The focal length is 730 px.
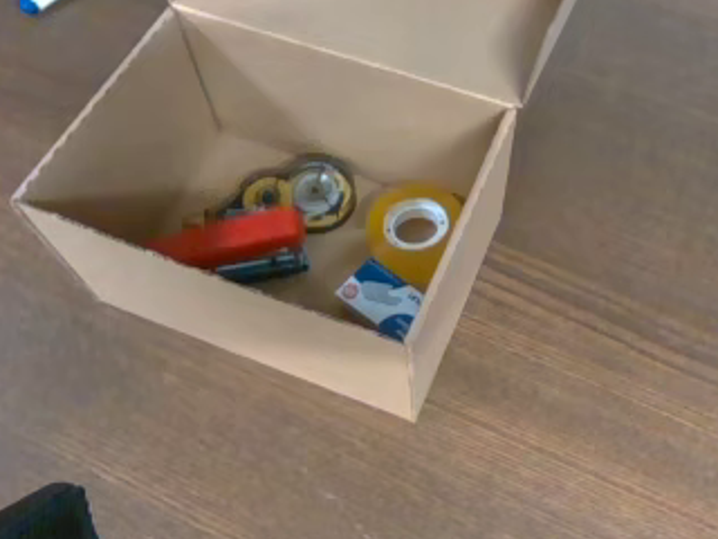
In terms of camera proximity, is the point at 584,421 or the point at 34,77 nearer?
the point at 584,421

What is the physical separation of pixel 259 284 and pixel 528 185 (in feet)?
0.56

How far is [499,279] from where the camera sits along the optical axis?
41.0cm

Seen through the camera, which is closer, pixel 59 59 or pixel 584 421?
pixel 584 421

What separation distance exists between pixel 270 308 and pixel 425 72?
14.0cm

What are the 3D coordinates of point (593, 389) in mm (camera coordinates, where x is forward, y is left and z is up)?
(374, -124, -63)

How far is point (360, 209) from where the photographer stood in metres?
0.44

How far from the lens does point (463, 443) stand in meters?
0.37

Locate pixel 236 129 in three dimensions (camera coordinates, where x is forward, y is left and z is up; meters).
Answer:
(0.466, 0.075, 0.088)

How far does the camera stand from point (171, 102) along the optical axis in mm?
416

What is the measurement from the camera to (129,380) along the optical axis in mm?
403

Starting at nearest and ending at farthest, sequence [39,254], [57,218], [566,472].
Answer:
[57,218]
[566,472]
[39,254]

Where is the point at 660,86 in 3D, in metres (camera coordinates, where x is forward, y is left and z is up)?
(0.466, -0.203, 0.123)

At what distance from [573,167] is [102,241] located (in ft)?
0.90

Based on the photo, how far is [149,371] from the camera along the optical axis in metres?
0.40

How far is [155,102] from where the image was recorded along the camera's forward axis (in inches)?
15.80

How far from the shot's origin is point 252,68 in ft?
1.33

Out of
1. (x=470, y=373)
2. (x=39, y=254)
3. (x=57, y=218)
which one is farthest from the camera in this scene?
(x=39, y=254)

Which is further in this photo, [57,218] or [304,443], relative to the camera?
[304,443]

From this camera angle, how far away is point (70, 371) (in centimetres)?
40.8

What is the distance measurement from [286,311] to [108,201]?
145 millimetres

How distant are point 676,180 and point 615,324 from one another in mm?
109

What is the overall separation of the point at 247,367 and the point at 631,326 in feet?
0.69
